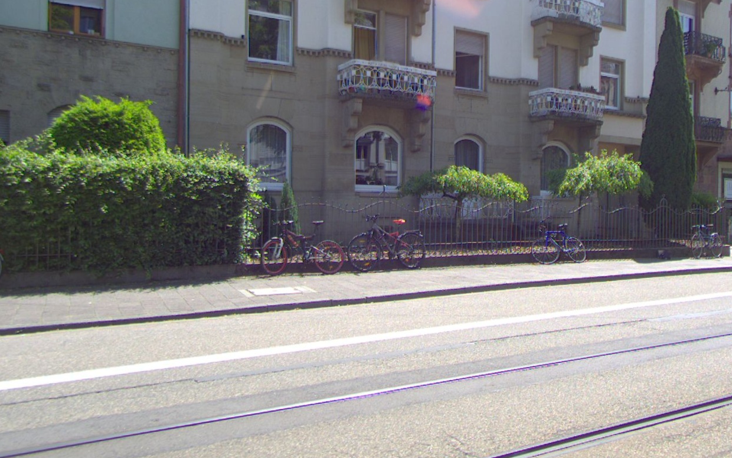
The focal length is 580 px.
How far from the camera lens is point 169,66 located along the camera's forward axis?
51.7 feet

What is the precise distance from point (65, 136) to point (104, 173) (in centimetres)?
149

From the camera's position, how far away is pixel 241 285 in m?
9.37

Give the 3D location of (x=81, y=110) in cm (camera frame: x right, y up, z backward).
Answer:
(-514, 206, -1065)

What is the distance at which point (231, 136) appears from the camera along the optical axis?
55.1 feet

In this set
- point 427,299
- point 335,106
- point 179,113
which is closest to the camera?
point 427,299

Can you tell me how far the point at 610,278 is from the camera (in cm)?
1134

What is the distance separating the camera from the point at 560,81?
2225 cm

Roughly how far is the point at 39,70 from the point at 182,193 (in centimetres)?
707

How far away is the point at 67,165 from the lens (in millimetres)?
9529

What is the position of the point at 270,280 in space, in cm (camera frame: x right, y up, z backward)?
(-159, -82, -985)

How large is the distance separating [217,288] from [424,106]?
11.1m

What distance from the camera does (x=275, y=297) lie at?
8.48m

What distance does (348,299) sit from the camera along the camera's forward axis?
29.1 feet

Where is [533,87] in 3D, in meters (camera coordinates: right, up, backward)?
(6.16, 4.99, -20.84)

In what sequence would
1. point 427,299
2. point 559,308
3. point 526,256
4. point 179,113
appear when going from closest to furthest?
point 559,308, point 427,299, point 526,256, point 179,113

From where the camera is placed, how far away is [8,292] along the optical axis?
27.4 feet

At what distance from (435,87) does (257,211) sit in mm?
7527

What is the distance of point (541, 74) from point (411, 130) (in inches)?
262

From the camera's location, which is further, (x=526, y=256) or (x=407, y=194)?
(x=407, y=194)

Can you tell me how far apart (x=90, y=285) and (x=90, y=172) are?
184 cm

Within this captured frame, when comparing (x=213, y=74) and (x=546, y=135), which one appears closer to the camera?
(x=213, y=74)
